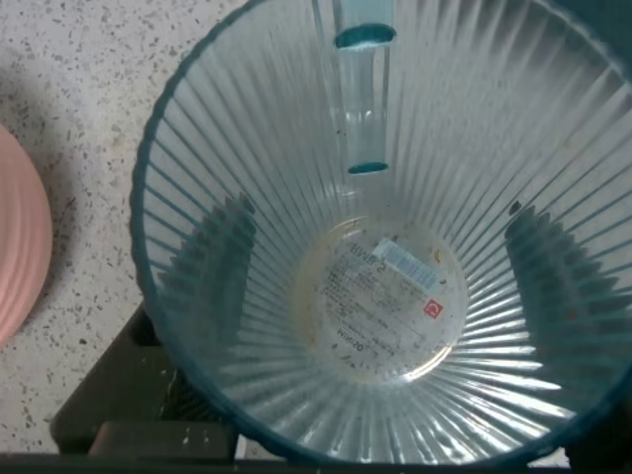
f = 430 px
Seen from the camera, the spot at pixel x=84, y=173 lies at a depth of 219 mm.
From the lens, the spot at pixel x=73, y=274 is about 213 mm away.
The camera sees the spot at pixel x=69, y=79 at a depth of 227 mm.
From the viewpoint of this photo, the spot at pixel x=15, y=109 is 228 mm away.
